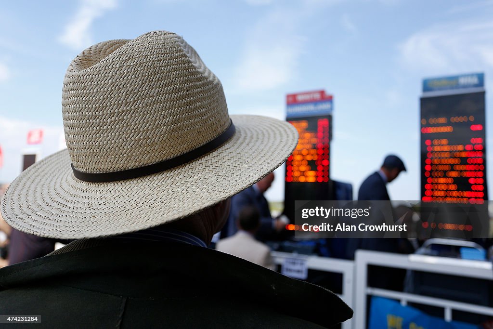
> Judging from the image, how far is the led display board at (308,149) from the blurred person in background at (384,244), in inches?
About 54.3 inches.
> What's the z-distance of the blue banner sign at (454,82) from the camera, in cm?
I'd estimate 409.8 centimetres.
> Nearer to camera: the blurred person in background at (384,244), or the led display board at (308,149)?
Closer: the blurred person in background
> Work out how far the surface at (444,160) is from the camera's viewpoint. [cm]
Approximately 411.6 centimetres.
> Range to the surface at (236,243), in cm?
Somewhere near 330.5 centimetres.
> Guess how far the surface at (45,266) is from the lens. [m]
Looks like 1.555 metres.
